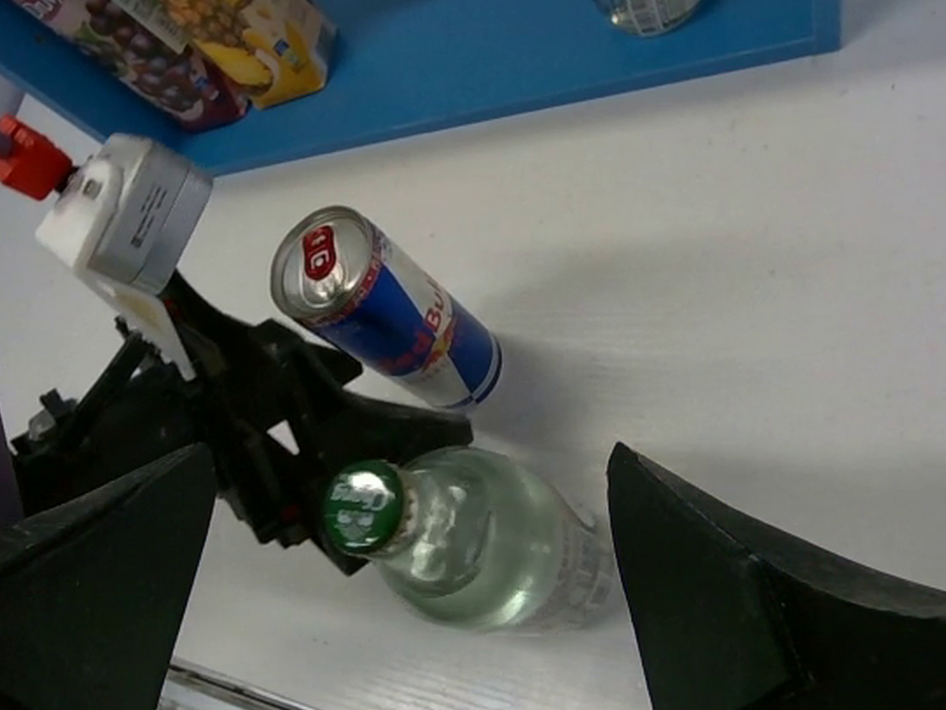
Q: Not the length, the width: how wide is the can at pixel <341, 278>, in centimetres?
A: 4.8 centimetres.
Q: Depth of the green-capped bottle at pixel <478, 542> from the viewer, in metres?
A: 0.207 metres.
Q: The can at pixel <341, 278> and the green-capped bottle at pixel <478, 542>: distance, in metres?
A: 0.122 metres.
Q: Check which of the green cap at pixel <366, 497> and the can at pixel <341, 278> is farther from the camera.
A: The can.
